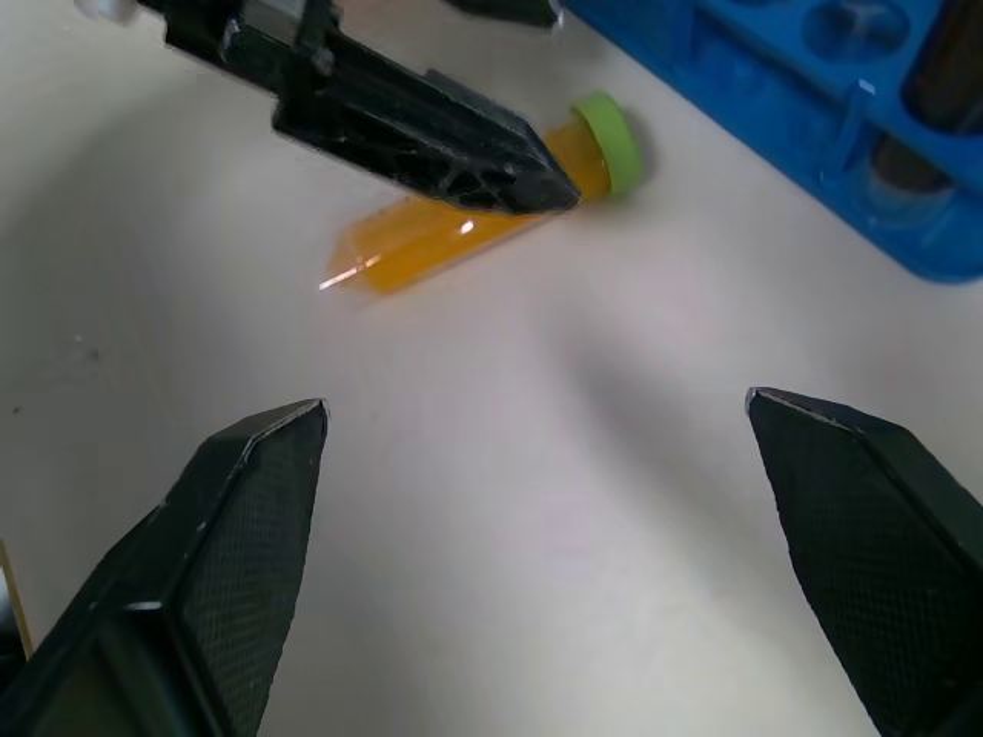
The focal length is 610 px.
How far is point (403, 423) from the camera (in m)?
0.203
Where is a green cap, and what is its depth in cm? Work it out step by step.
Position in the image: (599, 108)
Endpoints: (591, 96), (633, 186)
Size in the image = sqrt((633 - 591)^2 + (186 - 96)^2) = 99 px
True size ≈ 3.3 cm
Distance from the camera = focal length * true size / size in the image = 610 * 3.3 / 99 = 20.3 cm
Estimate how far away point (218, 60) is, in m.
0.137
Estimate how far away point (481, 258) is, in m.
0.220
